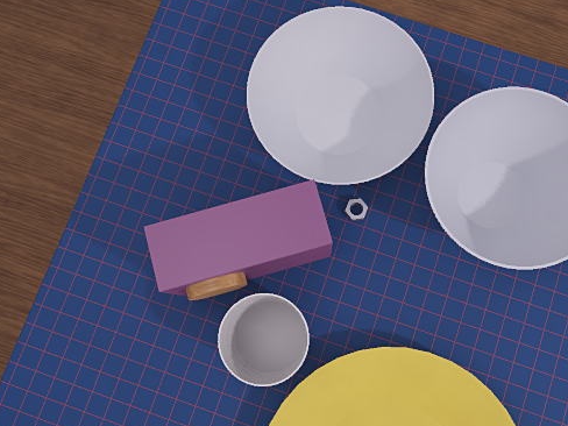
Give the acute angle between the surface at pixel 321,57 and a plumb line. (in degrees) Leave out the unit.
41
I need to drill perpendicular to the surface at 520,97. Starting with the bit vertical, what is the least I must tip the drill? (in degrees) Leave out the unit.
74
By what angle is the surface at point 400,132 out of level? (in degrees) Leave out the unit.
51
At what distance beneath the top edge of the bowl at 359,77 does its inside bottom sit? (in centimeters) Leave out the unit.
4
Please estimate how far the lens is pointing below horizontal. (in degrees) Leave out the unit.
79
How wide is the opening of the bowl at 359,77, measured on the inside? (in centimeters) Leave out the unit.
14
